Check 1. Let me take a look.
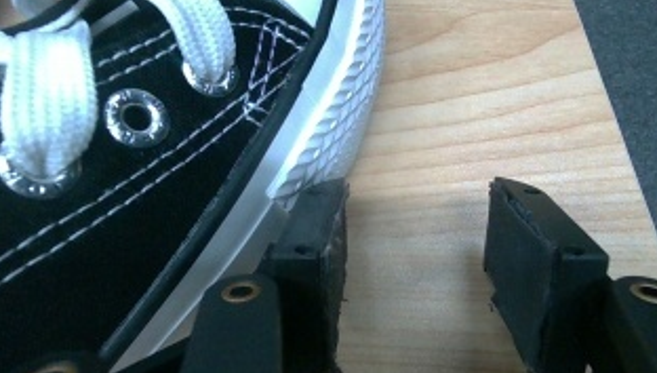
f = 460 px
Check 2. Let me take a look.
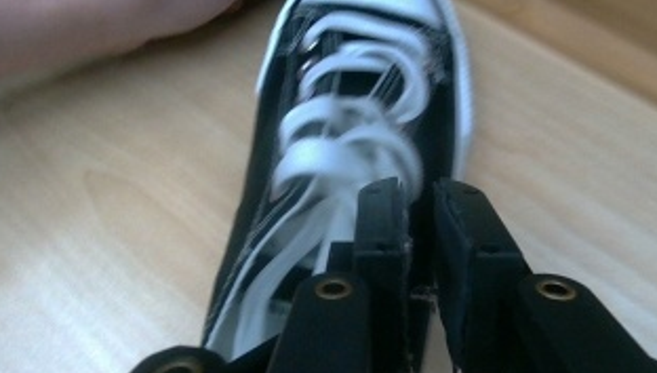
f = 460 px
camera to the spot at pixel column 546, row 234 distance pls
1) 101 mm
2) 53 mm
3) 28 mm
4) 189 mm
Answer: 4
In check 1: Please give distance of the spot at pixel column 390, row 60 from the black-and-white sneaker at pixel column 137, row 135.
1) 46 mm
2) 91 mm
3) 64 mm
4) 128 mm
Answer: 2
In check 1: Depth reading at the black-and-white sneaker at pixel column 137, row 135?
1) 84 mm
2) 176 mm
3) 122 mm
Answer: 1
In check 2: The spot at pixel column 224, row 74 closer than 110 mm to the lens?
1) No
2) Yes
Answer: 1
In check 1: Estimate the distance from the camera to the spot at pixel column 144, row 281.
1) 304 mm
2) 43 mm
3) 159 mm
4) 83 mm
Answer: 4
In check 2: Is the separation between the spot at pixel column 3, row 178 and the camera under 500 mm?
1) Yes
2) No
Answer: 1
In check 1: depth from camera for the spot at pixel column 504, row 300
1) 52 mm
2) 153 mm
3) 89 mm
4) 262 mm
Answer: 3
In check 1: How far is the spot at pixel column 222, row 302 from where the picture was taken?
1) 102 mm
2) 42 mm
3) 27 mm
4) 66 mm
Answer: 4
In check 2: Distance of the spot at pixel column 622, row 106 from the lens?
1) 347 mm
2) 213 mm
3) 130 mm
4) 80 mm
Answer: 2
